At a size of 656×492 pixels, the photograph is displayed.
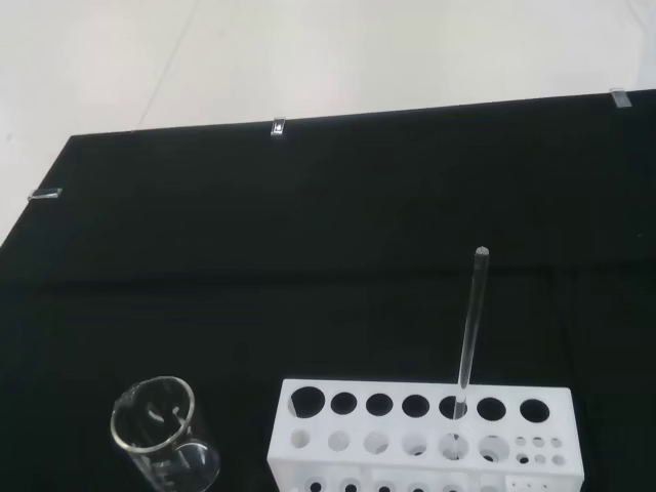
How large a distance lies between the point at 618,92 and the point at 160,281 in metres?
0.691

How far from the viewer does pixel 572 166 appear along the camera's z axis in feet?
2.650

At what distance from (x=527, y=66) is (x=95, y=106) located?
729mm

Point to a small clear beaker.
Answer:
(165, 437)

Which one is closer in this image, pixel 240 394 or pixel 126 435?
pixel 126 435

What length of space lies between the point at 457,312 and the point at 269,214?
0.949 ft

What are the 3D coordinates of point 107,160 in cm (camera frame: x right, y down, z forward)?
(-34.3, -13.3, 96.5)

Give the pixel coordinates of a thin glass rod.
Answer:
[468,326]

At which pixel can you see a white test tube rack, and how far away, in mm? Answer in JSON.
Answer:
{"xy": [421, 435], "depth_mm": 472}

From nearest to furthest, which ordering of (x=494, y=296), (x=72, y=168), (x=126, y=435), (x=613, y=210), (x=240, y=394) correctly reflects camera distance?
(x=126, y=435) → (x=240, y=394) → (x=494, y=296) → (x=613, y=210) → (x=72, y=168)

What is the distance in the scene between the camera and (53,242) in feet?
2.746

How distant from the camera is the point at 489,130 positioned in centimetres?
88.9

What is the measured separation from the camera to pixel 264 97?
41.25 inches

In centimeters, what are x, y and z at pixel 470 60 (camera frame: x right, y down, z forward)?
(23.1, -30.8, 104.3)

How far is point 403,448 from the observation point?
469 millimetres

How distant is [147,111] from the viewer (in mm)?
1066

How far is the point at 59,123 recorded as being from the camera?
1.071 m

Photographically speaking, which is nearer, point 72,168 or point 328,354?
point 328,354

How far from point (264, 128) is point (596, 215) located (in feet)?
1.628

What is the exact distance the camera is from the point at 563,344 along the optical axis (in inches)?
24.25
